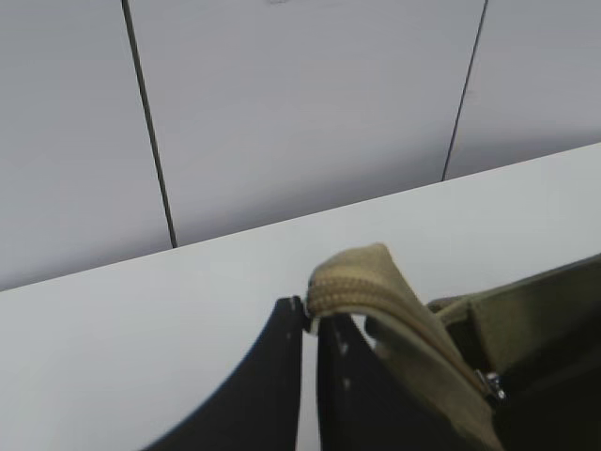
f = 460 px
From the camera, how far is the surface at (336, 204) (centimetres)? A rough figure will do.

60 centimetres

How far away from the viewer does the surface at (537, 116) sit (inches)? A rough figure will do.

26 inches

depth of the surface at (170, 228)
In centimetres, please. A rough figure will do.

50 centimetres

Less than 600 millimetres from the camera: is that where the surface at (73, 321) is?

yes

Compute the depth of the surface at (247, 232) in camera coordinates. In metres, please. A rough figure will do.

0.50 metres

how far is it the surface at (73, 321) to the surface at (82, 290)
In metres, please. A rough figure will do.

0.04 metres

